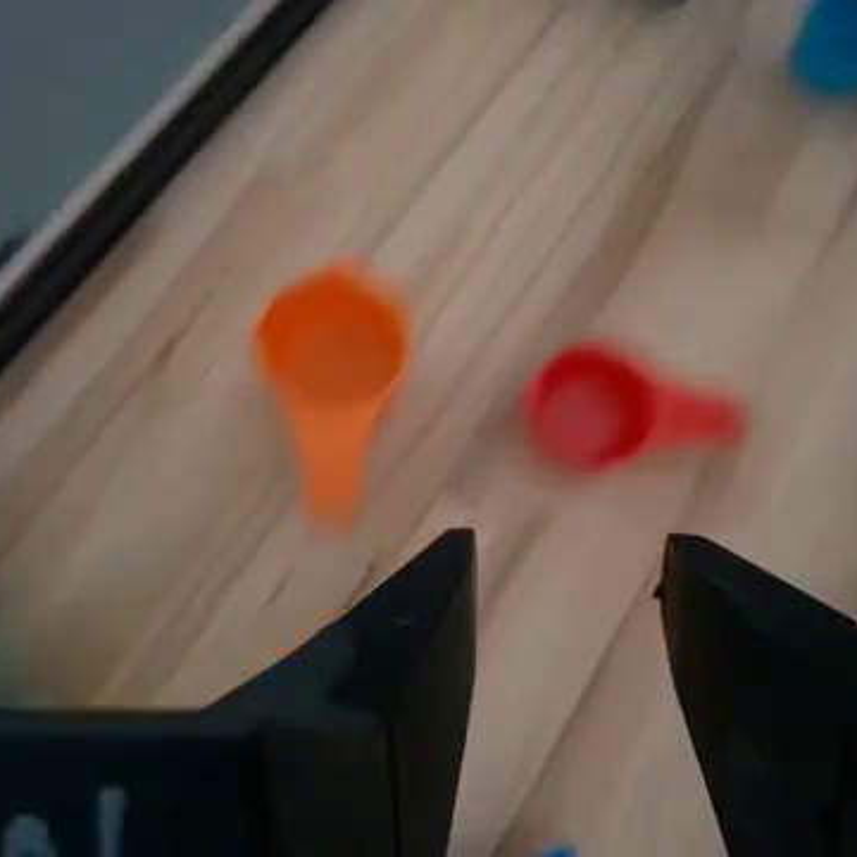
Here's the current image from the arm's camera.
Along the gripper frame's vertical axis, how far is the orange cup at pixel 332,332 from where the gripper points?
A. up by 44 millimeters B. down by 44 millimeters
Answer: B
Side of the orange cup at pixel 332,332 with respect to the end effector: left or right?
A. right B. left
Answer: B
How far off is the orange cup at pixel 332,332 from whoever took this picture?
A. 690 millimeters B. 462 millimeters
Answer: B
